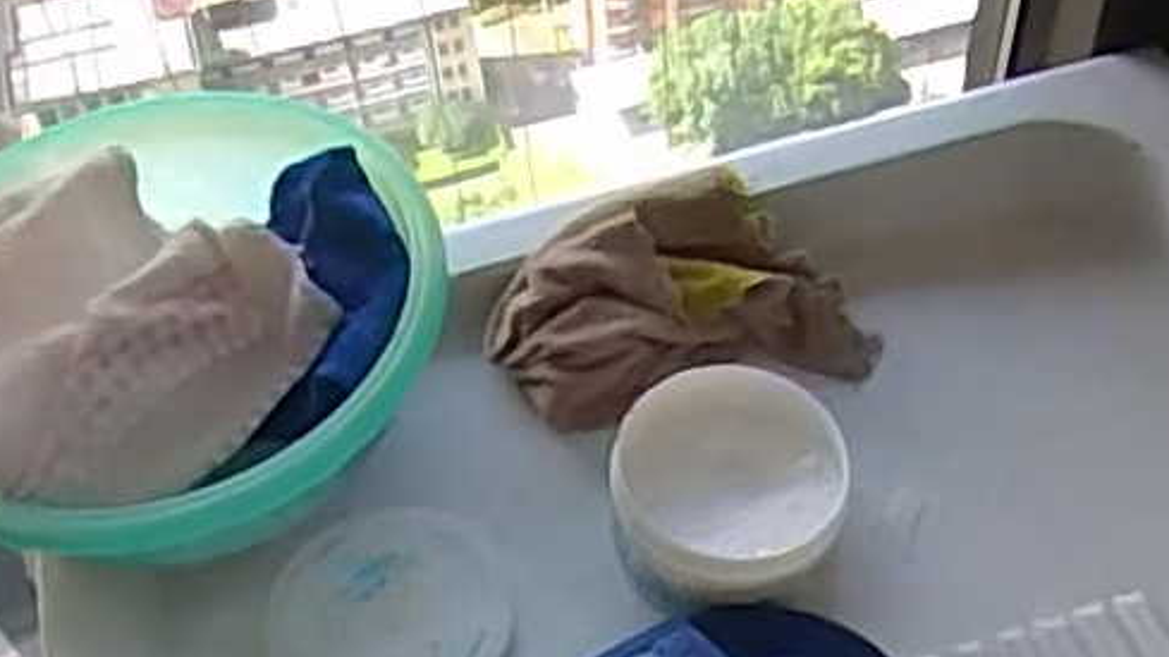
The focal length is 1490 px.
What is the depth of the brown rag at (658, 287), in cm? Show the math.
Opposite edges: (485, 351), (839, 285)
Actual size ≈ 16.7 cm
Size in pixels = √((839 - 485)² + (351 - 285)²) = 360 px
Distance from the camera = focal length × actual size / size in pixels = 1490 × 16.7 / 360 = 69.1 cm
